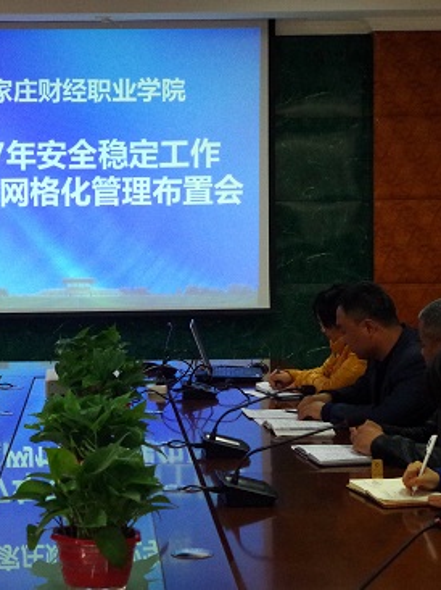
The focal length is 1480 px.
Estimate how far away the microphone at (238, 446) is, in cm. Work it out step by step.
Edges: (267, 393), (212, 457)
Real span across the line of sight ≈ 25.0 cm
Span in the image = √((267 − 212)² + (457 − 393)²) = 84 px
Distance = focal length × real span / span in the image = 1480 × 25.0 / 84 = 440.5 cm
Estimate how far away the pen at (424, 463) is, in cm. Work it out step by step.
Edges: (435, 434), (412, 492)
Real span across the line of sight ≈ 15.5 cm
Span in the image = √((435 − 412)² + (492 − 434)²) = 62 px
Distance = focal length × real span / span in the image = 1480 × 15.5 / 62 = 370.0 cm
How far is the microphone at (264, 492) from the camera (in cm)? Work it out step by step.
Edges: (227, 506), (335, 425)
Real span across the line of sight ≈ 33.8 cm
Span in the image = √((335 − 227)² + (506 − 425)²) = 135 px
Distance = focal length × real span / span in the image = 1480 × 33.8 / 135 = 370.5 cm
